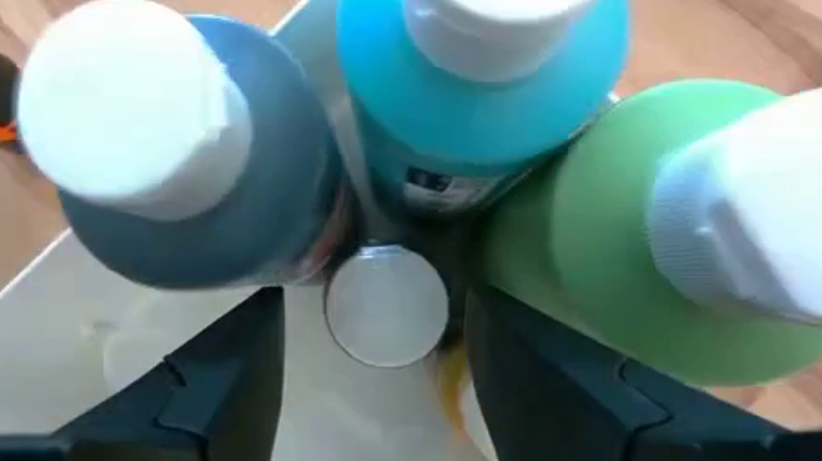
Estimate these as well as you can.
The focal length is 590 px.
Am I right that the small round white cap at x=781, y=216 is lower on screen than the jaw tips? no
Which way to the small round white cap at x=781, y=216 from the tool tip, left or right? right
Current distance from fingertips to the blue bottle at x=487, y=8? about 0.058 metres
